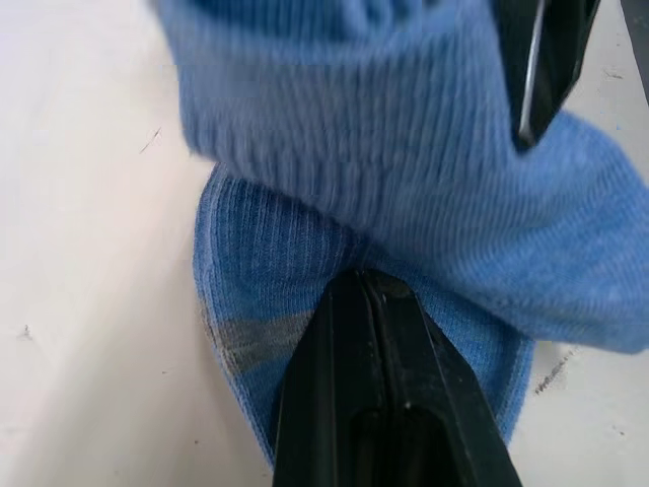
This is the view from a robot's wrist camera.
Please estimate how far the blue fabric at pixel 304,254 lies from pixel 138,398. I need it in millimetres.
50mm
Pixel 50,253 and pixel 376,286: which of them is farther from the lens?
pixel 50,253
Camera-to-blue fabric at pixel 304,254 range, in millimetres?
85mm
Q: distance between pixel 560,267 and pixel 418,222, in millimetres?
27mm
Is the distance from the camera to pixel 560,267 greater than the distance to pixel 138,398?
nope
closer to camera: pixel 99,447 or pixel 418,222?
pixel 418,222
